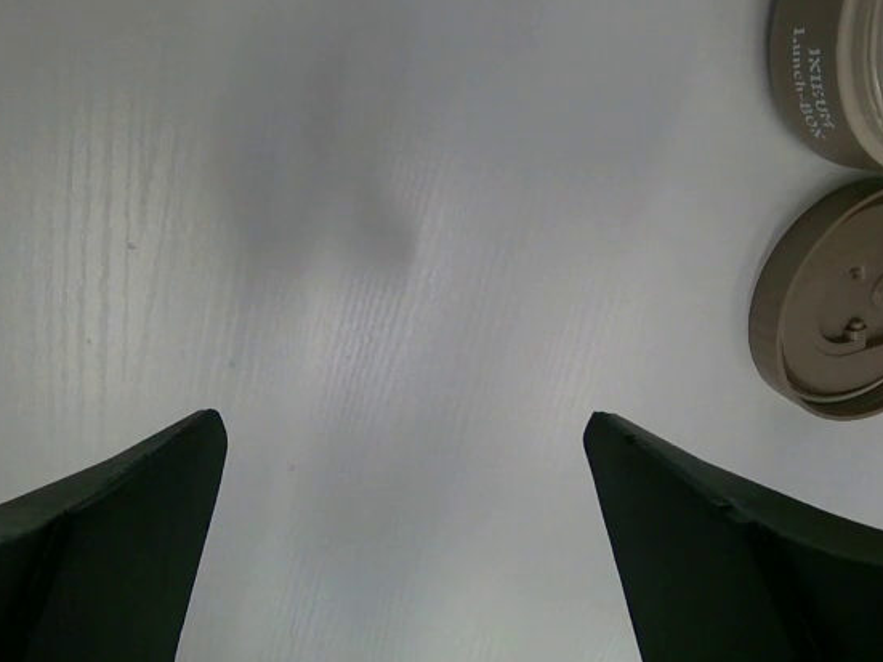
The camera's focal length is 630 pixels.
- What about the lid @ [840, 298], within 50 cm of the jaw tips? (Y/N)
- Y
